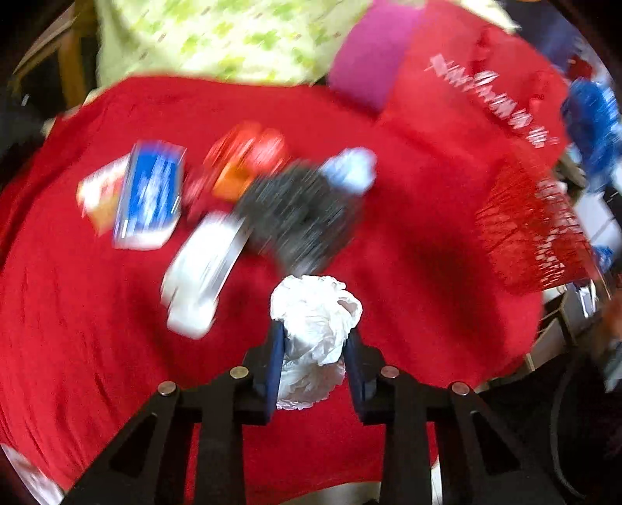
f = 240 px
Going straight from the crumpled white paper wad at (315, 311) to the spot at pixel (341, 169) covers 188 mm.
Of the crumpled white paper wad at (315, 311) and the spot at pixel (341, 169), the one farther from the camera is the spot at pixel (341, 169).
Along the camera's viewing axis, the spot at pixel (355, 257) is 217 mm out.
